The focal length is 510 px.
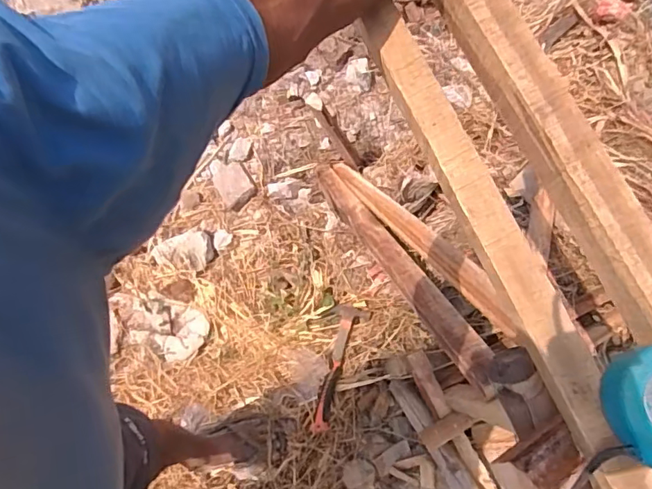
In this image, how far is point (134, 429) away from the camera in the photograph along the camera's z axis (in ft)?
2.515

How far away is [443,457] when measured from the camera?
1145 millimetres

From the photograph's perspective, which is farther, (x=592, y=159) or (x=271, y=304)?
(x=271, y=304)

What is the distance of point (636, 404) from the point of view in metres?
0.331

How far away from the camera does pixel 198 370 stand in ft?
4.463

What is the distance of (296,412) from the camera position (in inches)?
50.16

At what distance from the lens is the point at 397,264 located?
3.875ft

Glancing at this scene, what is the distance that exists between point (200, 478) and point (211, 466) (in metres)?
0.036

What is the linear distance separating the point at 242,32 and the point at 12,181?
15.5 cm

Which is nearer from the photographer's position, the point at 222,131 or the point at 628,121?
the point at 628,121

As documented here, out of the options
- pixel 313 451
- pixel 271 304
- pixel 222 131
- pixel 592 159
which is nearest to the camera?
pixel 592 159

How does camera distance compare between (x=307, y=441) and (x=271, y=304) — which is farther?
(x=271, y=304)

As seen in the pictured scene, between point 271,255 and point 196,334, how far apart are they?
291mm

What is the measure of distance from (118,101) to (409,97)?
259 millimetres

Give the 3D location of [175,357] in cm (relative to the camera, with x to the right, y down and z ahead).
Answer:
(-39.6, 30.0, 138.3)

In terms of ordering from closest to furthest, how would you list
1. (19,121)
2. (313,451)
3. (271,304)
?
(19,121) → (313,451) → (271,304)

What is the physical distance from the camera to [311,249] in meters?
1.425

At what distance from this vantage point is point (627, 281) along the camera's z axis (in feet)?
1.281

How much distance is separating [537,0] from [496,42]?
142.5cm

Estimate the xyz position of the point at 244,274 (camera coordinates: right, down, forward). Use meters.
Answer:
(-0.224, 0.083, 1.440)

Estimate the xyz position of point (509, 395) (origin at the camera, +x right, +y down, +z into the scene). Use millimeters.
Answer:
(173, 142, 465)

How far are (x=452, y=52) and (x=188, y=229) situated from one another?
3.186 feet

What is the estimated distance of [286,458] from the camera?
4.155ft
